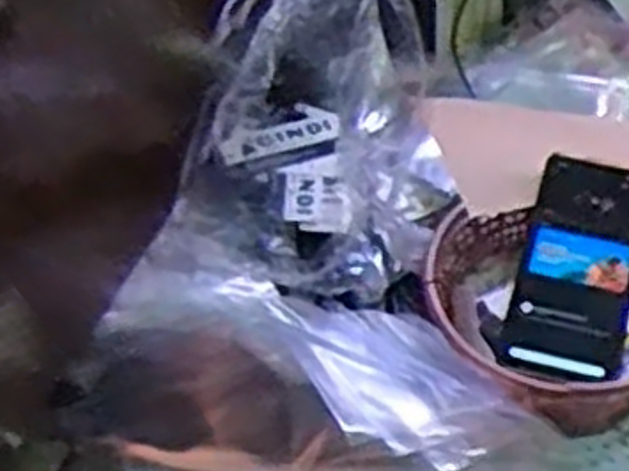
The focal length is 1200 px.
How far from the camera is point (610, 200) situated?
0.802 meters

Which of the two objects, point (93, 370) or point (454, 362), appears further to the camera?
point (93, 370)

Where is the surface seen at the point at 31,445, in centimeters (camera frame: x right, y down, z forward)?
(-19.5, 14.5, 83.3)

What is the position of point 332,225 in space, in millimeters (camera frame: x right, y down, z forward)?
(12, -7, 825)

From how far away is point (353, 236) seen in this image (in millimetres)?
811

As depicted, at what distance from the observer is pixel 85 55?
0.869 metres

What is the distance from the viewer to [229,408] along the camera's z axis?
81.9 centimetres

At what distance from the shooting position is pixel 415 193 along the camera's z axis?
862 millimetres

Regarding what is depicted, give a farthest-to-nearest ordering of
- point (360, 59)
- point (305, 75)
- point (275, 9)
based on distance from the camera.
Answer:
1. point (305, 75)
2. point (360, 59)
3. point (275, 9)

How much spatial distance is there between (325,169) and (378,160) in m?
0.044

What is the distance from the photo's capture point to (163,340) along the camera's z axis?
80.6 centimetres

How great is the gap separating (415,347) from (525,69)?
320mm

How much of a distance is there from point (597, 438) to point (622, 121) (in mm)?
302

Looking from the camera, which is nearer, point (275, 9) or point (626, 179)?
point (275, 9)

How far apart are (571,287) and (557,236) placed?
0.121 feet

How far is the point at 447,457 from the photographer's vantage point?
0.704 m

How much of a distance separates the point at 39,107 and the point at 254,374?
0.238m

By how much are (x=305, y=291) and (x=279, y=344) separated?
3.9 centimetres

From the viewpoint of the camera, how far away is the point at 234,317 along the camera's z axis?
0.790 m

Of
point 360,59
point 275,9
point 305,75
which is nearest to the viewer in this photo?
point 275,9

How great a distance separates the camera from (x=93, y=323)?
81.0 cm

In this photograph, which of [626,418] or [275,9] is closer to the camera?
[275,9]

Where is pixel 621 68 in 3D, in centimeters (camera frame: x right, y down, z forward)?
(25.8, -14.1, 100.5)
